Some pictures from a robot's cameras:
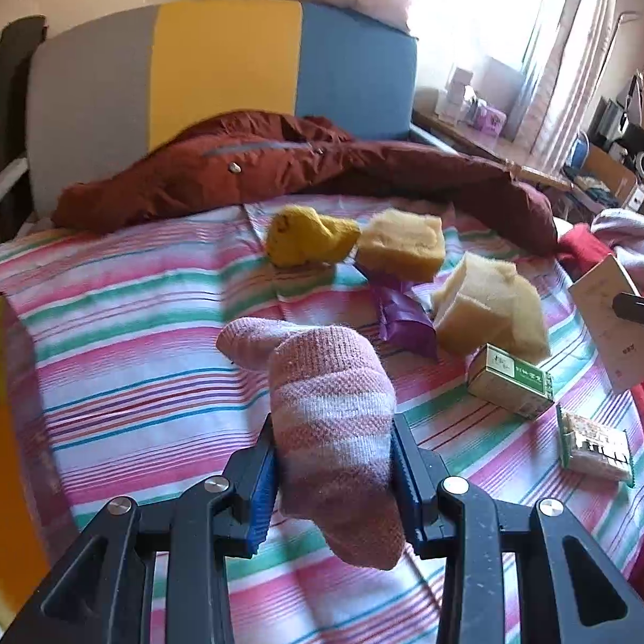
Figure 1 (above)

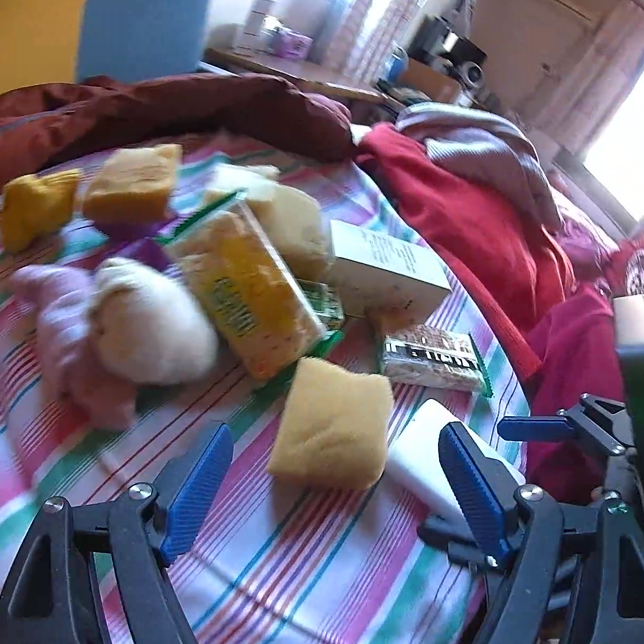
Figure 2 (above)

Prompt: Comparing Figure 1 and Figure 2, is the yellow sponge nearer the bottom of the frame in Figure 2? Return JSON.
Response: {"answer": "yes"}

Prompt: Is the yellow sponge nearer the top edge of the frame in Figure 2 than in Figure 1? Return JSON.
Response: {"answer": "no"}

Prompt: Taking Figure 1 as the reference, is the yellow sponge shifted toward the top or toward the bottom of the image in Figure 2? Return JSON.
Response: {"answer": "toward the bottom"}

